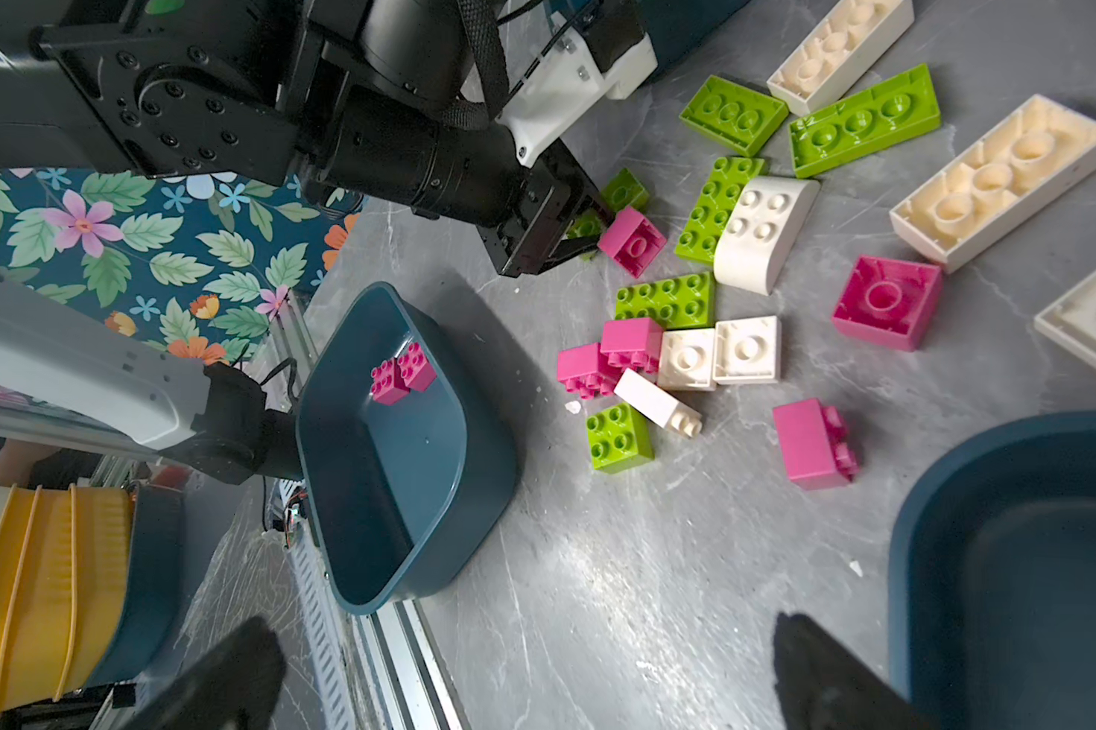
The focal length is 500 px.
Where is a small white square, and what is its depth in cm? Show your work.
Pixel: (749, 340)
Edges: (745, 319), (748, 382)
Apparent size = √((748 − 745)² + (382 − 319)²) = 63 px
Actual size ≈ 3.2 cm
Depth = focal length × actual size ÷ apparent size = 500 × 3.2 ÷ 63 = 25.4 cm
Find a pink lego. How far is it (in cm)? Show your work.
Pixel: (818, 455)
Edges: (782, 453), (845, 437)
Apparent size = √((845 − 782)² + (453 − 437)²) = 65 px
Actual size ≈ 2.7 cm
Depth = focal length × actual size ÷ apparent size = 500 × 2.7 ÷ 65 = 20.8 cm
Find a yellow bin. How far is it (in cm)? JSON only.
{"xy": [43, 617], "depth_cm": 58.5}
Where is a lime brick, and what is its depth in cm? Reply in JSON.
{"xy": [887, 114], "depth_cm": 25.6}
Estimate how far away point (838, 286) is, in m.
0.26
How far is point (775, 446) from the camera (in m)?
0.25
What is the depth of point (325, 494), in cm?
41.9
